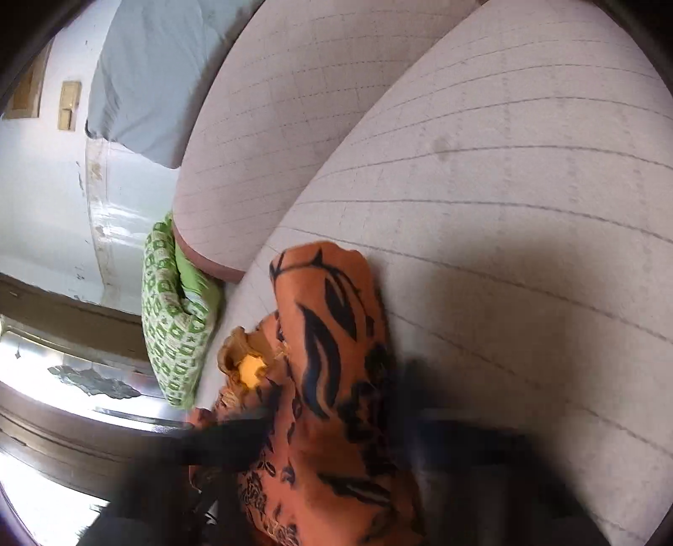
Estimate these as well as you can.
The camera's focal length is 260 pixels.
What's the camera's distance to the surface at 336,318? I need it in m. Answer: That's 0.097 m.
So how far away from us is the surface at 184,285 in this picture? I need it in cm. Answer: Close to 52.6 cm.
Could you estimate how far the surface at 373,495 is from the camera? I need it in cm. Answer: It's about 6.9 cm away.
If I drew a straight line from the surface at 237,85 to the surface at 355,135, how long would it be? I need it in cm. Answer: About 19.6 cm apart.
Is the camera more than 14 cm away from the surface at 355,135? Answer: Yes.
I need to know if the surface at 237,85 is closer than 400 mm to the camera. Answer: Yes.
